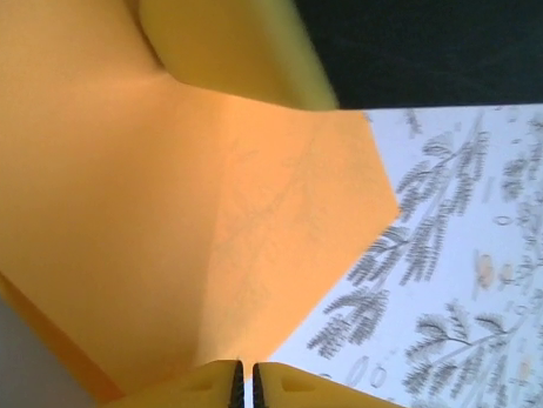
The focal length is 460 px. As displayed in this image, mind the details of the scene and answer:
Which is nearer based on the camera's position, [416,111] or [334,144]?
[334,144]

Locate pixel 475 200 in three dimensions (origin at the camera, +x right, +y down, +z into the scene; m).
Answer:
(0.075, -0.001, 0.174)

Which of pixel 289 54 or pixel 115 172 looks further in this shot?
pixel 115 172

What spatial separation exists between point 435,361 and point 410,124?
8.5 cm

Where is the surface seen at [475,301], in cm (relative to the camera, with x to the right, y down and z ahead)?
(7.8, 3.8, 18.0)

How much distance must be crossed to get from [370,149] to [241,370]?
0.076 metres

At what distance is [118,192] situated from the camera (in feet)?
0.280

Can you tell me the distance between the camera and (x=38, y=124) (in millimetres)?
75

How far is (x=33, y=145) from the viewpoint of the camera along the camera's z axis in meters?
0.075

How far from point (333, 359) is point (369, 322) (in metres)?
0.017

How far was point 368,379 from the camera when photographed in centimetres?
14.0

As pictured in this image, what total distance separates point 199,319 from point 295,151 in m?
0.047

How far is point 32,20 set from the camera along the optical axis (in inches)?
2.91

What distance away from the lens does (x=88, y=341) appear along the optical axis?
0.084 metres

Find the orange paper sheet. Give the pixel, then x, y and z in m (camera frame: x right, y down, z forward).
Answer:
[132, 192], at (-0.027, -0.002, 0.087)

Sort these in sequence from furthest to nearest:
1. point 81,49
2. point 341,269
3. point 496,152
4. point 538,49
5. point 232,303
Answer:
point 496,152, point 341,269, point 232,303, point 81,49, point 538,49

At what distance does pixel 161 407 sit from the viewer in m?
0.069

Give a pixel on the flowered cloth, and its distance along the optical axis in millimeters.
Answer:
(471, 238), 174 millimeters

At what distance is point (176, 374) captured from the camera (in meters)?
0.097
